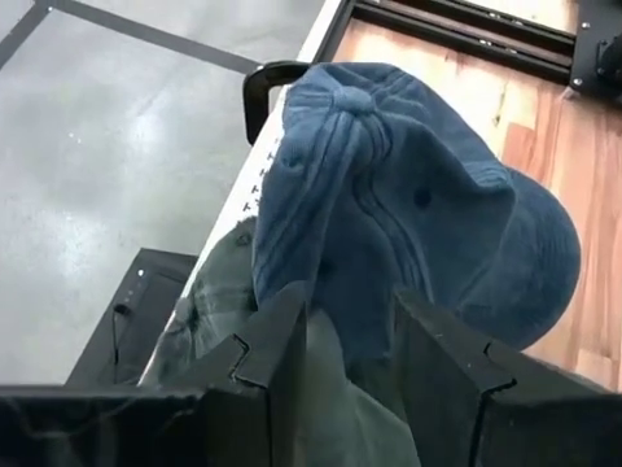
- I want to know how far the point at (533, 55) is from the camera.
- About 22.3 inches
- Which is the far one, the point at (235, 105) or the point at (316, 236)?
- The point at (235, 105)
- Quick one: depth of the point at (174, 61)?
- About 62.4 inches
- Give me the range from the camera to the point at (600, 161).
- About 20.7 inches
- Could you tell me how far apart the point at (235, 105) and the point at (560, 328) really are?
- About 53.0 inches
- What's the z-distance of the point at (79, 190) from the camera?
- About 54.0 inches
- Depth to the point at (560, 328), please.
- About 17.4 inches
